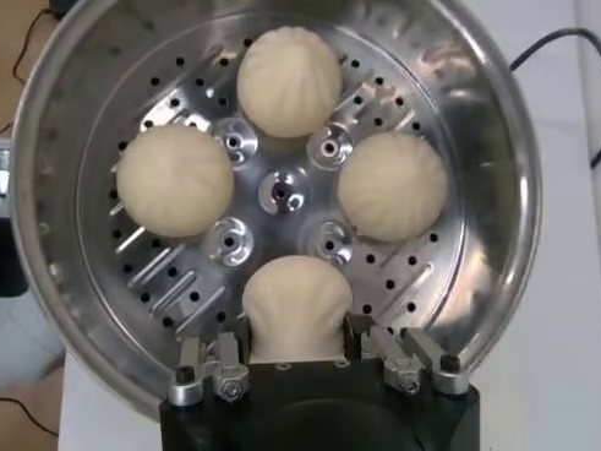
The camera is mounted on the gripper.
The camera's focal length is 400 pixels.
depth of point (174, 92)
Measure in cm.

29.6

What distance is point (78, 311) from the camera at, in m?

0.219

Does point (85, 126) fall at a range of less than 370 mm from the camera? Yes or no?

yes

